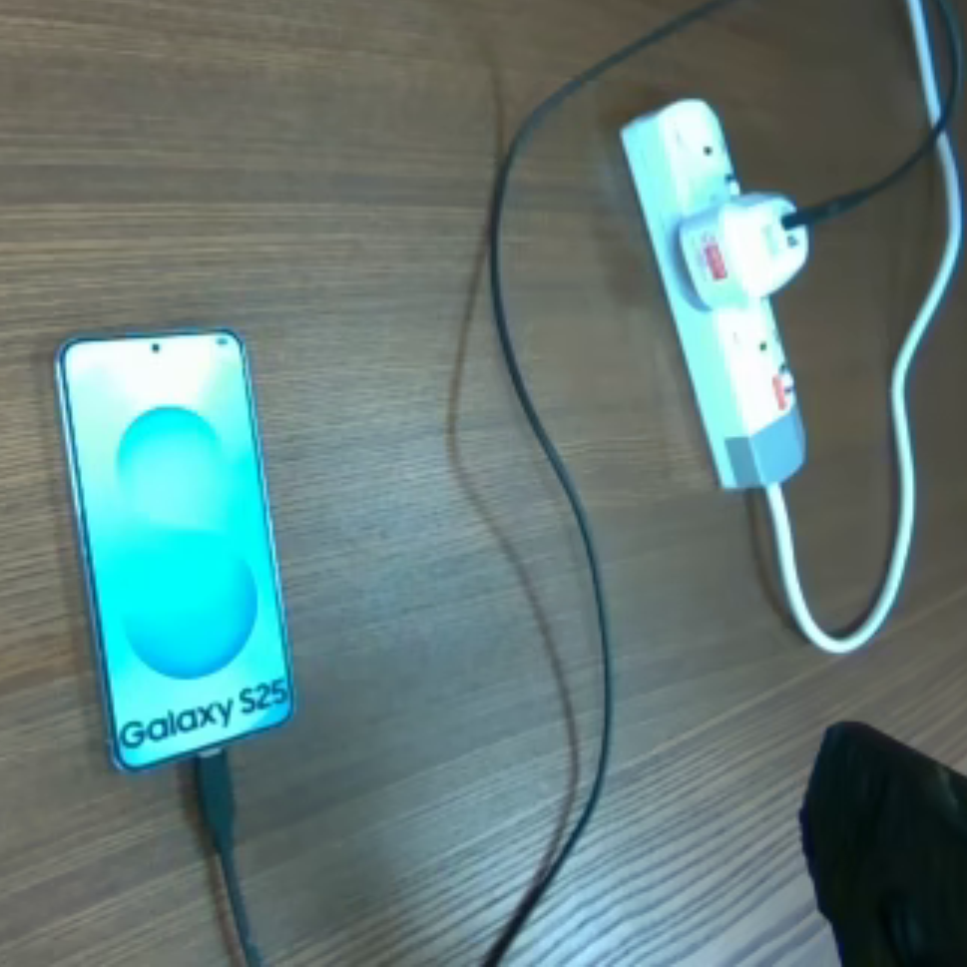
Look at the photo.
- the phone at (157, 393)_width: 6.8 cm
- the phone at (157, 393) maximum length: 14.4 cm
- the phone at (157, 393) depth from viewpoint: 33.6 cm
